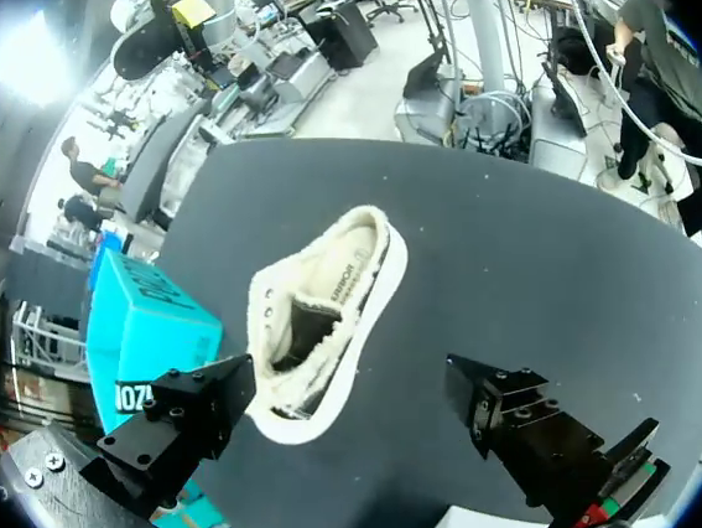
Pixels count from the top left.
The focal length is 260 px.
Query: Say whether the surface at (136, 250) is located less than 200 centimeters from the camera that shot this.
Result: Yes.
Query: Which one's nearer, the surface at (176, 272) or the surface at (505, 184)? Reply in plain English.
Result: Comparing the surface at (176, 272) with the surface at (505, 184), the nearer to the camera is the surface at (505, 184).
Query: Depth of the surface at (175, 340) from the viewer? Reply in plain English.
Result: The surface at (175, 340) lies at roughly 28.2 centimeters from the camera.
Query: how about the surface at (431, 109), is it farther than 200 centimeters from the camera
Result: No.
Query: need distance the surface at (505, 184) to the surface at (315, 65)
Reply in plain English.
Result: The surface at (505, 184) and the surface at (315, 65) are 202.2 centimeters apart.
